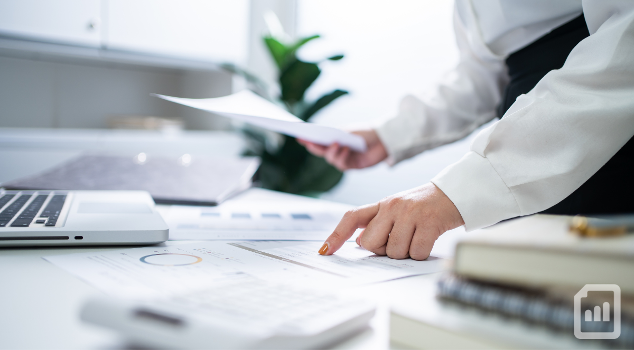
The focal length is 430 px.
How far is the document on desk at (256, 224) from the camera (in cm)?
75.3
